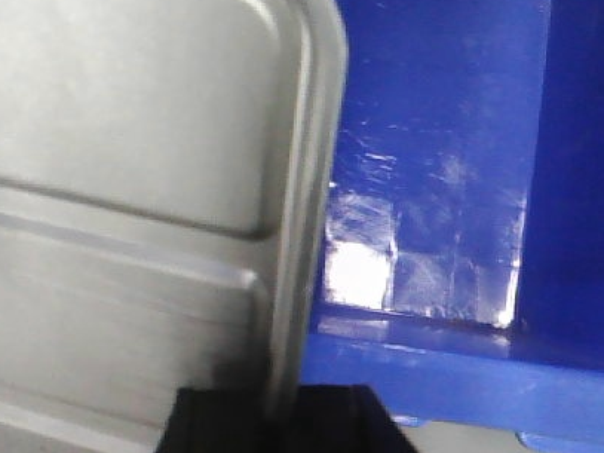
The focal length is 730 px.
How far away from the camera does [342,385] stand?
0.359 ft

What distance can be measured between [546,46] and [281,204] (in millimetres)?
338

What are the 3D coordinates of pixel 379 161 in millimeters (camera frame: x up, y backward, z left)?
(34, -381, -40)

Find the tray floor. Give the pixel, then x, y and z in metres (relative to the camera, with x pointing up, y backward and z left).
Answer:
[15,131], at (0.016, -0.119, 0.047)

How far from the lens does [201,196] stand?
115 mm

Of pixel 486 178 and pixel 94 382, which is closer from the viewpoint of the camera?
pixel 94 382

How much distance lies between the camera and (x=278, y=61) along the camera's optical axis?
0.353 feet

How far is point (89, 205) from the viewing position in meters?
0.12

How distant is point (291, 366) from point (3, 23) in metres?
0.07

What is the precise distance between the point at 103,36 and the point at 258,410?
2.43 inches

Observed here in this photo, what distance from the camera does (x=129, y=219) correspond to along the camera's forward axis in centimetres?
11.8

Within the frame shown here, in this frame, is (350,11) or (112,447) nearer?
(112,447)

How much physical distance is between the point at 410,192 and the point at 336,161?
0.134 ft

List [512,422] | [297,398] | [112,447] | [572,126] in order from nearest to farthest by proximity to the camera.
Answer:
[297,398], [112,447], [512,422], [572,126]

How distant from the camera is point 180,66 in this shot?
0.11 metres

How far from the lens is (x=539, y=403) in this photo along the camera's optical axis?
18.8cm

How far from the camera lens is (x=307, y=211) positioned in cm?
10.9

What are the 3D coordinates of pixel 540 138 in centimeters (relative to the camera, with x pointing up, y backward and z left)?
(4.4, -37.7, -12.0)
